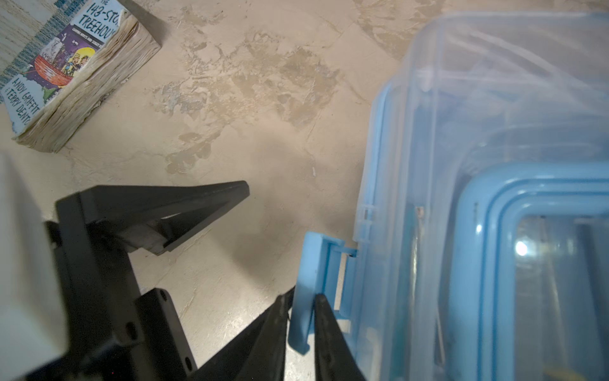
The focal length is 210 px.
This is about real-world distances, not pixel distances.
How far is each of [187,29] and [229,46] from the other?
74 mm

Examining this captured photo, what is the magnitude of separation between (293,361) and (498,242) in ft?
0.598

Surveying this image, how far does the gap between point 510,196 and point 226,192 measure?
0.135 meters

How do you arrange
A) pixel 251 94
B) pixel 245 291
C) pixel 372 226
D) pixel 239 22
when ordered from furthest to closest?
pixel 239 22 → pixel 251 94 → pixel 245 291 → pixel 372 226

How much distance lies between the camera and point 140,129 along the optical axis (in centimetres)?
26.8

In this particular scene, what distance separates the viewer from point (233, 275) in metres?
0.210

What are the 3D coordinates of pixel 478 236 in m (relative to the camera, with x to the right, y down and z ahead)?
(0.062, 0.016, 0.075)

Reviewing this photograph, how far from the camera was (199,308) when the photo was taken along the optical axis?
0.684 feet

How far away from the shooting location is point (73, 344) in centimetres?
7.8

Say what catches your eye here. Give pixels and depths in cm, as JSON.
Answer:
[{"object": "illustrated paperback", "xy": [72, 72], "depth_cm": 26.8}]

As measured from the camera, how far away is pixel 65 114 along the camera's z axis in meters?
0.262

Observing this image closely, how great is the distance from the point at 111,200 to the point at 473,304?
155 millimetres

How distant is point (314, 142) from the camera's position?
0.745ft

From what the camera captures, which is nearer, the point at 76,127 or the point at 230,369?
the point at 230,369

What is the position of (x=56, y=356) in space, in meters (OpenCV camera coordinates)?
(-0.086, 0.055, 0.075)

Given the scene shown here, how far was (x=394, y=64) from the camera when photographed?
0.759ft

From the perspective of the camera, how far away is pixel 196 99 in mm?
264

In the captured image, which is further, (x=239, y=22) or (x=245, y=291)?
(x=239, y=22)
